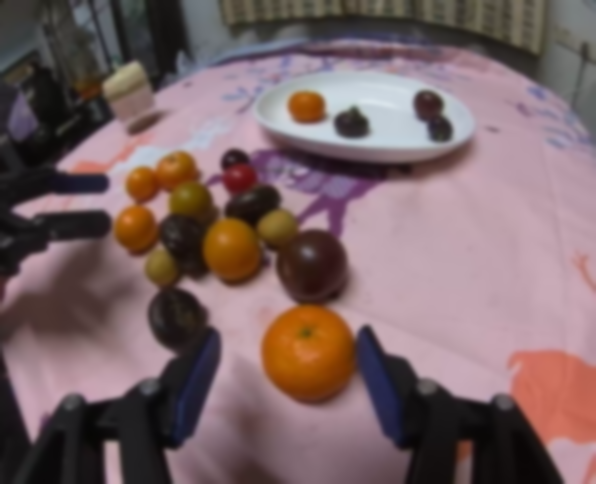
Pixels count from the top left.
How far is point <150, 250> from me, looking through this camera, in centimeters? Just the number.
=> 20.5
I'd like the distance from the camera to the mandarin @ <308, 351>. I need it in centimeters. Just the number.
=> 10.8
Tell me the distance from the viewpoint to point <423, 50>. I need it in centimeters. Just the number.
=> 48.3
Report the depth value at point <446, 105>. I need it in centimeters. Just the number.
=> 29.1
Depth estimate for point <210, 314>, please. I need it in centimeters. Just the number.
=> 16.2
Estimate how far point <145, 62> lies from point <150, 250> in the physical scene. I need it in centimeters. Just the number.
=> 183.6
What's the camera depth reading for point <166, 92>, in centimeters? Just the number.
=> 52.9
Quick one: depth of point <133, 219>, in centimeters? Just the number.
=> 19.2
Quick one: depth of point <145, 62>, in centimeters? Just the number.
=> 134.4
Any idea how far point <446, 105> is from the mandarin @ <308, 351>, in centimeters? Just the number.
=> 34.0
